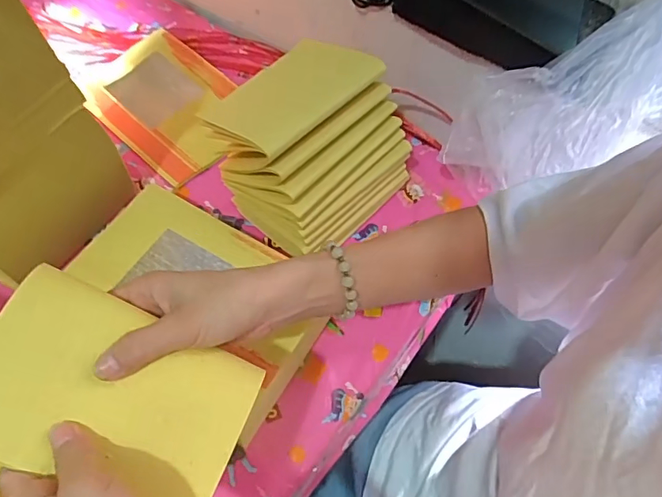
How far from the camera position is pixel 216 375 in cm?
30.1

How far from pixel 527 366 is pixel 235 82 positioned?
64.3cm

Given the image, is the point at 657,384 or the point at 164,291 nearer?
the point at 657,384

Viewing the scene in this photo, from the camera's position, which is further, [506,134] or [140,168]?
[140,168]

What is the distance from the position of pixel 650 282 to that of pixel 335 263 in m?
0.190

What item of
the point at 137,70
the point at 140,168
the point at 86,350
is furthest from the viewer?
the point at 137,70

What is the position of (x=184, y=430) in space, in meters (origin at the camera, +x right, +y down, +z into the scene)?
(-0.089, 0.110, 0.282)

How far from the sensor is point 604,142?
45.3 centimetres

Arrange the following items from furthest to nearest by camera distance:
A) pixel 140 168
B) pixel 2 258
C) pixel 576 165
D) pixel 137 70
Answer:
1. pixel 137 70
2. pixel 140 168
3. pixel 576 165
4. pixel 2 258

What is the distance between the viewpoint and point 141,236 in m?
0.468

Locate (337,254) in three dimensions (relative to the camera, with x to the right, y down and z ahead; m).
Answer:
(0.004, 0.005, 0.344)

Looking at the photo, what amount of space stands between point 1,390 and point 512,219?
367 millimetres

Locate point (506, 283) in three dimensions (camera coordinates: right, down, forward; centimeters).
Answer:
(14.6, 3.0, 41.3)

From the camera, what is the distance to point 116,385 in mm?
282

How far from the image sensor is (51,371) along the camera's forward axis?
0.274 meters

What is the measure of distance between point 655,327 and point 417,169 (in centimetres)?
35.8

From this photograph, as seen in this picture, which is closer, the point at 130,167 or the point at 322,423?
the point at 322,423

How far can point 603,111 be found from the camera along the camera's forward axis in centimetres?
44.1

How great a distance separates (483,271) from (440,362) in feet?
2.111

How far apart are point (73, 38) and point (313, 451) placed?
650 millimetres

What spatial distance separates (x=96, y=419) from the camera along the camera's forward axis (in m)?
0.275

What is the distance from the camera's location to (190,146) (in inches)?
22.75

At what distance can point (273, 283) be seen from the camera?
0.314 metres
